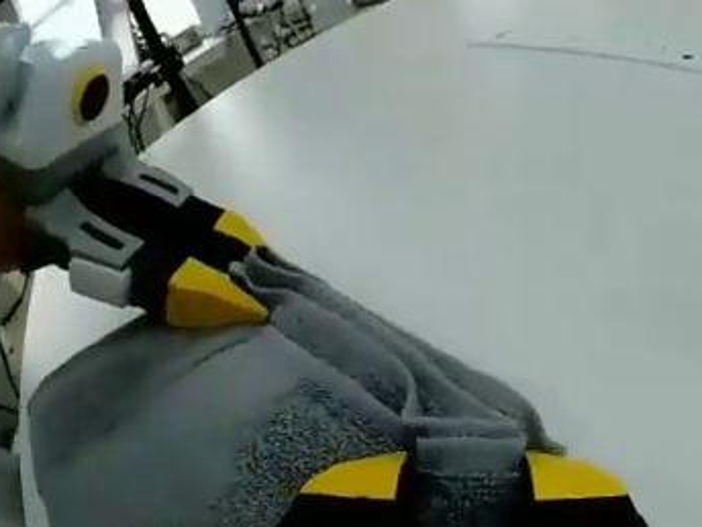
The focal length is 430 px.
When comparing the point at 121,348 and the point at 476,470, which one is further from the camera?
the point at 121,348

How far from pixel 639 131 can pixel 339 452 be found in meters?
0.23

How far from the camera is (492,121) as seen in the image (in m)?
0.27

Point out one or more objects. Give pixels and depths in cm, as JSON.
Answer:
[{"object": "towel", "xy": [207, 442], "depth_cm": 14.9}]

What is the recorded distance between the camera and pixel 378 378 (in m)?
0.14

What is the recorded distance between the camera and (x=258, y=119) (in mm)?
484

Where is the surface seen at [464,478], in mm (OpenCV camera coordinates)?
(28, 58, 103)

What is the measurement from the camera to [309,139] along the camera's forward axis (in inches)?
14.44

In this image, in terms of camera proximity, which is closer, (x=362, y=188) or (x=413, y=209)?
(x=413, y=209)

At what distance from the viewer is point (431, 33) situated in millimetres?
484

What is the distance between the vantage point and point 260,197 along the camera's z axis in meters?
0.33

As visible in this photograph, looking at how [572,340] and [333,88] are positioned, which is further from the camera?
[333,88]

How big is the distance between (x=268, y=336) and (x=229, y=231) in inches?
2.76

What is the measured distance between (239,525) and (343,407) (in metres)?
0.06

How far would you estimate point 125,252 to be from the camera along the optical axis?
0.598 feet

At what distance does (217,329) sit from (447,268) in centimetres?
11.0

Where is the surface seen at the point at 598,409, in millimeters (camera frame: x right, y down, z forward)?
(78, 48, 117)

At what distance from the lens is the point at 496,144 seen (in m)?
0.25
